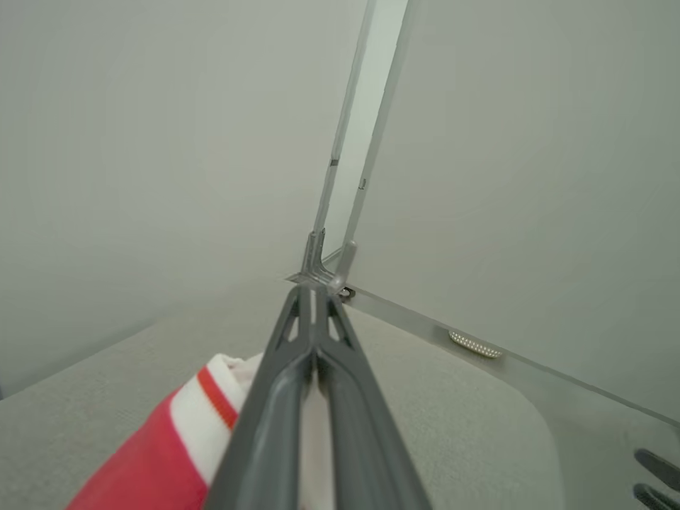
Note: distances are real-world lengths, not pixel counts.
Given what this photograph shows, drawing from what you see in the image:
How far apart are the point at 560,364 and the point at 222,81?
3.784 ft

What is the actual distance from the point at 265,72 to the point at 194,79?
0.196 m

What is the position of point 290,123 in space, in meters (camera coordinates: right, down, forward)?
(-0.131, -0.341, 0.889)

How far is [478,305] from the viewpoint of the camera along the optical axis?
1108mm

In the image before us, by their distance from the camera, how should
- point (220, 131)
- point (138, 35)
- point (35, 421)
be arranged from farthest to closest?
point (220, 131) > point (138, 35) > point (35, 421)

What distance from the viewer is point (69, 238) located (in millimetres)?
517

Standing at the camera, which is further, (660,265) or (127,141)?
(660,265)

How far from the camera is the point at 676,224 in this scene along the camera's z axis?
0.851 metres

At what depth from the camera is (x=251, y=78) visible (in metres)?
0.708

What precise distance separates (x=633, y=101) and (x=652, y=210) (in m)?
0.263

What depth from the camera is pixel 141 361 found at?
0.377 meters

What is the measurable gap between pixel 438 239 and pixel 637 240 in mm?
485

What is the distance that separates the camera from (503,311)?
1081mm

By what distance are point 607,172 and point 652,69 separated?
0.239 meters

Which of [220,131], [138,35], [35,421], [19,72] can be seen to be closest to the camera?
[35,421]

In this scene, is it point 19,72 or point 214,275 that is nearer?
point 19,72

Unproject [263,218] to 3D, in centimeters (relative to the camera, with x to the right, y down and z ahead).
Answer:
(-21.7, -10.3, 96.4)

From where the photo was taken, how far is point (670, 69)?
0.772 meters

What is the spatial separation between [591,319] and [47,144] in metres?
1.252

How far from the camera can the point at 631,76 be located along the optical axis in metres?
0.805

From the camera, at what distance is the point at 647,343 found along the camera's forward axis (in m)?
0.921

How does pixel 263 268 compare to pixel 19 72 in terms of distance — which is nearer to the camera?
pixel 19 72

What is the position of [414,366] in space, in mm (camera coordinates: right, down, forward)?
(102, 156, 503)
